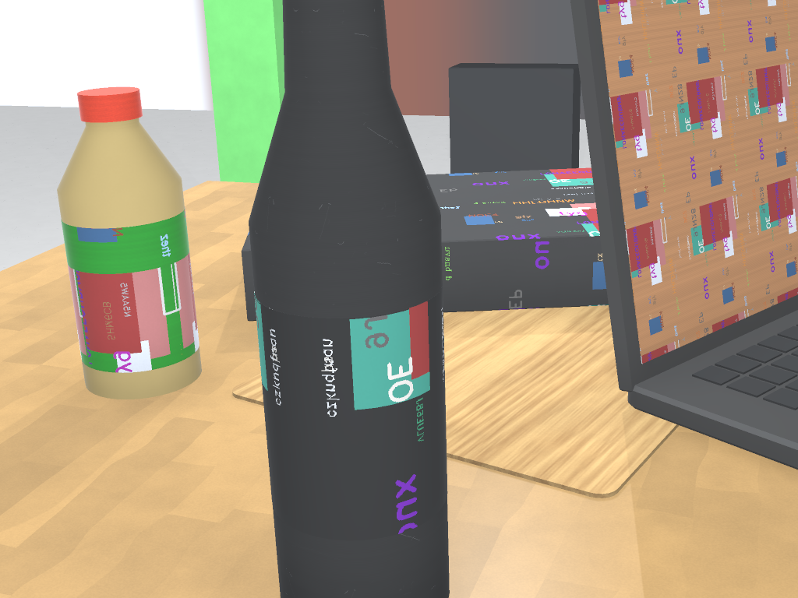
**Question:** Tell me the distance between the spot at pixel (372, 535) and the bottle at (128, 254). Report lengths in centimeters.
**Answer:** 24.0 cm

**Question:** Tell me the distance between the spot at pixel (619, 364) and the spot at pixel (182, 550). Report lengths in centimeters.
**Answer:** 22.2 cm

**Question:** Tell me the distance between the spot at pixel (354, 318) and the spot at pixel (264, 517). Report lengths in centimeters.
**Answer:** 14.9 cm

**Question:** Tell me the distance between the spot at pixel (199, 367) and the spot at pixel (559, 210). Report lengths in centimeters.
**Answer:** 26.0 cm

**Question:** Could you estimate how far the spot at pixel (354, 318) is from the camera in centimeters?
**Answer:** 30.6 cm

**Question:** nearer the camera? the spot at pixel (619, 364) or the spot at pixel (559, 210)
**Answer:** The spot at pixel (619, 364)

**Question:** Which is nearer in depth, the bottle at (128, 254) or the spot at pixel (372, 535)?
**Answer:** The spot at pixel (372, 535)

